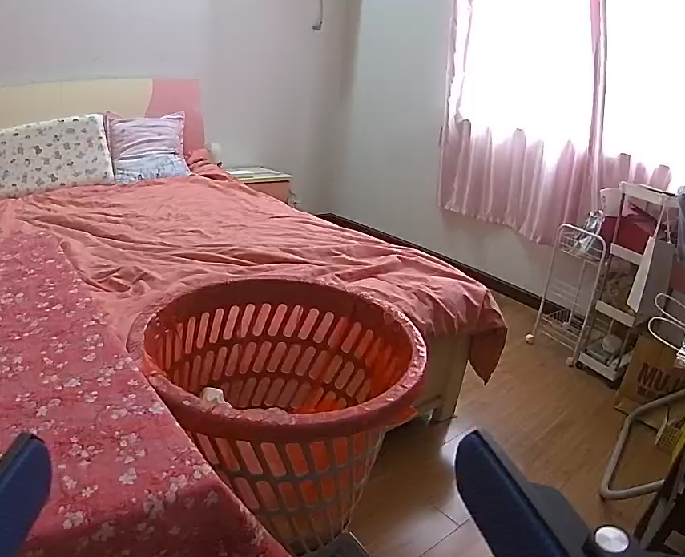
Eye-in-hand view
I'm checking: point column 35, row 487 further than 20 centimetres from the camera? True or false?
False.

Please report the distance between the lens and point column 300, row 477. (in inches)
Roughly 14.6 inches.

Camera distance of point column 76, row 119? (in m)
Approximately 2.102 metres.

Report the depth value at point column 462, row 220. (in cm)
Depth: 282.0 centimetres.

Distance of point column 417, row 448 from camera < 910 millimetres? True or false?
False.

